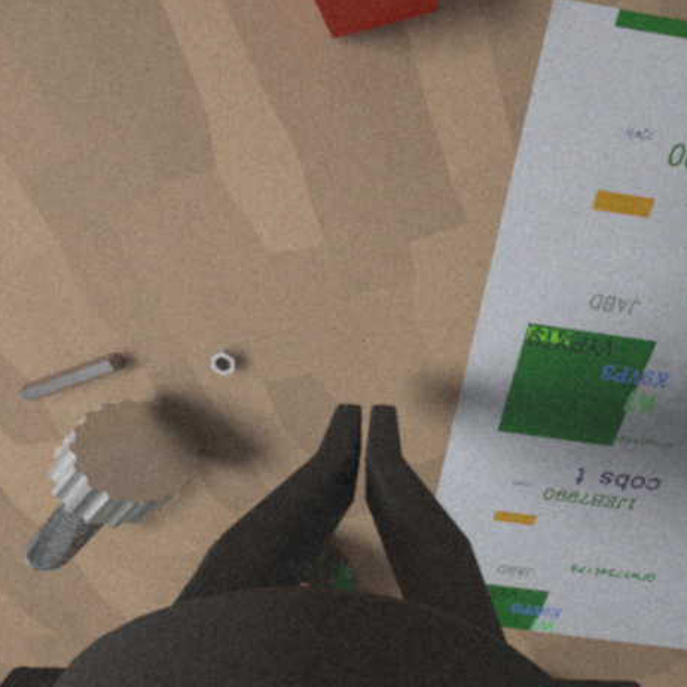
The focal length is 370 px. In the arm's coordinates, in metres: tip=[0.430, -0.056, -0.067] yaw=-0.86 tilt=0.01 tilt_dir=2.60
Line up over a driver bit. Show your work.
Driver bit: pixel (73, 376)
Spot straight below the gripper: (373, 383)
Gap right in the picture ≈ -0.129 m
Gap up in the picture ≈ 0.004 m
Picture right, in the arm's axes = (cos(yaw), sin(yaw)) = (cos(-0.86), sin(-0.86)) = (0.652, -0.758)
Picture up, in the arm's axes = (-sin(yaw), cos(yaw)) = (0.758, 0.652)
Move = gap right × picture right + gap up × picture up = -0.129 × (0.652, -0.758) + 0.004 × (0.758, 0.652) = (-0.081, 0.100) m
Goal = tip + move = (0.430, -0.056) + (-0.081, 0.100) = (0.349, 0.044) m
Length of the move = √((-0.081)² + 0.100²) = 0.129 m
Lined up already (within 0.02 m)? 0.129 ≥ 0.02, so no
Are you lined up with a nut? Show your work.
Nut: pixel (220, 365)
Spot straight below the gripper: (373, 383)
Gap right in the picture ≈ -0.067 m
Gap up in the picture ≈ 0.008 m
Picture right, in the arm's axes = (cos(yaw), sin(yaw)) = (cos(-0.86), sin(-0.86)) = (0.652, -0.758)
Picture up, in the arm's axes = (-sin(yaw), cos(yaw)) = (0.758, 0.652)
Move = gap right × picture right + gap up × picture up = -0.067 × (0.652, -0.758) + 0.008 × (0.758, 0.652) = (-0.038, 0.056) m
Goal = tip + move = (0.430, -0.056) + (-0.038, 0.056) = (0.392, 0.000) m
Length of the move = √((-0.038)² + 0.056²) = 0.068 m
Lined up (within 0.02 m)? 0.068 ≥ 0.02, so no
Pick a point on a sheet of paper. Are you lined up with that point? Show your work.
Sheet of paper: pixel (671, 333)
Spot straight below the gripper: (373, 383)
Gap right in the picture ≈ 0.123 m
Gap up in the picture ≈ 0.027 m
Picture right, in the arm's axes = (cos(yaw), sin(yaw)) = (cos(-0.86), sin(-0.86)) = (0.652, -0.758)
Picture up, in the arm's axes = (-sin(yaw), cos(yaw)) = (0.758, 0.652)
Move = gap right × picture right + gap up × picture up = 0.123 × (0.652, -0.758) + 0.027 × (0.758, 0.652) = (0.101, -0.076) m
Goal = tip + move = (0.430, -0.056) + (0.101, -0.076) = (0.531, -0.132) m
Length of the move = √(0.101² + (-0.076)²) = 0.126 m
Lined up (within 0.02 m)? 0.126 ≥ 0.02, so no
